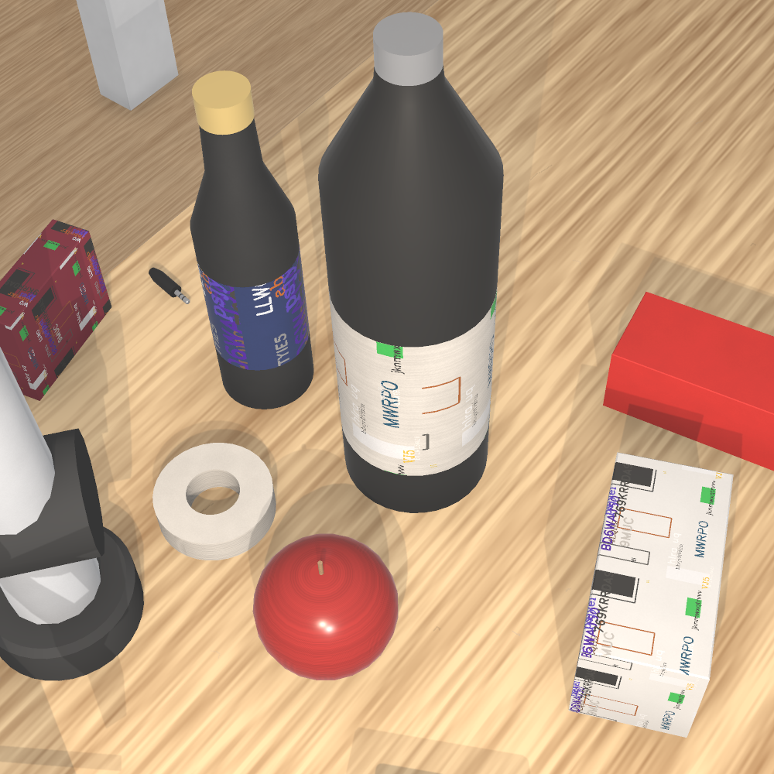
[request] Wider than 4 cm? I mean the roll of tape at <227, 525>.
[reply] Yes.
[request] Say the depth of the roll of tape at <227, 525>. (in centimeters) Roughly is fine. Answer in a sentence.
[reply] The distance from the camera to the roll of tape at <227, 525> is 74 cm.
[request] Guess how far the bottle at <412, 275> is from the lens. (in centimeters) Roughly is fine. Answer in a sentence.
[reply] In this image, the depth of the bottle at <412, 275> is roughly 60 cm.
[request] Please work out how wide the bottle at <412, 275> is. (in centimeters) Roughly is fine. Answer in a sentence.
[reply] Width-wise, the bottle at <412, 275> comes in at 8 cm.
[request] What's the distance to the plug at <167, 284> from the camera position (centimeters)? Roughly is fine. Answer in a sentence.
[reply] Looking through the camera, the plug at <167, 284> is about 87 cm away.
